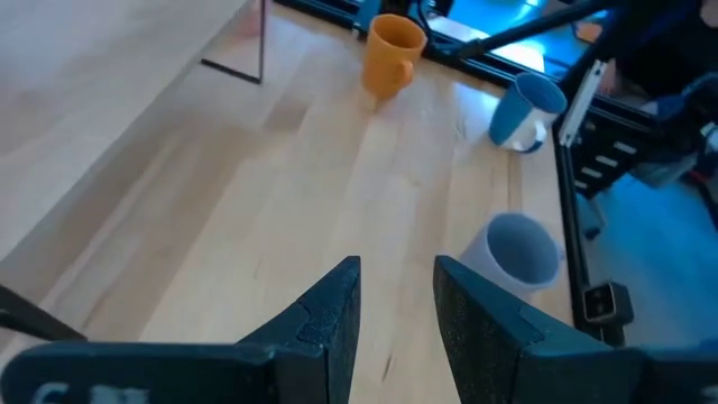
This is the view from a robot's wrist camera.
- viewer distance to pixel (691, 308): 176.7 centimetres
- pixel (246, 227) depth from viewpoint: 42.5 centimetres
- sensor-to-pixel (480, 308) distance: 7.2 centimetres
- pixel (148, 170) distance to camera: 43.2 centimetres
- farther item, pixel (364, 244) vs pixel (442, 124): pixel (442, 124)
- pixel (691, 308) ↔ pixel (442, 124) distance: 198.2 centimetres
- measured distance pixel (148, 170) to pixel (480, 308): 46.0 centimetres
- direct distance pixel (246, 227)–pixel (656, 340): 195.6 centimetres
